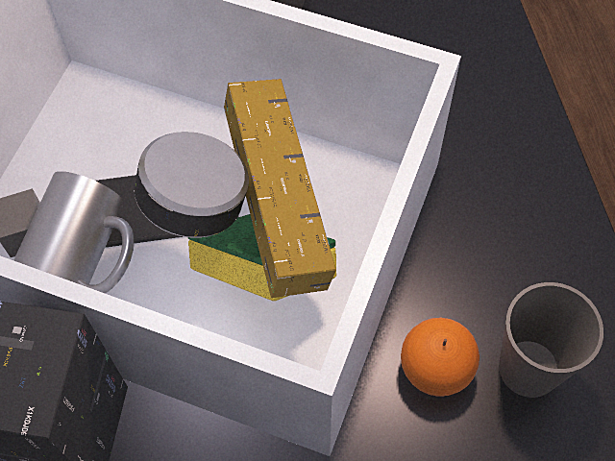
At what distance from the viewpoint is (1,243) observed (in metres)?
0.844

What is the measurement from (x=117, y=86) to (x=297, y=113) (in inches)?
7.57

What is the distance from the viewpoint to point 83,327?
2.189ft

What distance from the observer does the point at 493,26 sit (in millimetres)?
988

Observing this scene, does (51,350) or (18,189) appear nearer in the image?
(51,350)

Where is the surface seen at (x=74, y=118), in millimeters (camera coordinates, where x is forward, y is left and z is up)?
(938, 230, 111)

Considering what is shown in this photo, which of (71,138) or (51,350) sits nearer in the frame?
(51,350)

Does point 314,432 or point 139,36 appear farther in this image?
point 139,36

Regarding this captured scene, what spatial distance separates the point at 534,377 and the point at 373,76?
282mm

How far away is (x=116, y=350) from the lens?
742mm

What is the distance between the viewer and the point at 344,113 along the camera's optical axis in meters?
0.871

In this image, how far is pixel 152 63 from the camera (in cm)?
91.9

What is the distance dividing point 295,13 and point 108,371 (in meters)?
0.326

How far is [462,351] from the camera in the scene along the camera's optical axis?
0.768 metres

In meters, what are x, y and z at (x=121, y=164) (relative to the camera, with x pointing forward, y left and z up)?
(0.914, 0.179, 0.063)

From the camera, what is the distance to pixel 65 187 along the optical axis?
0.805 metres

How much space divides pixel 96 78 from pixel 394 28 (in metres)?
0.310
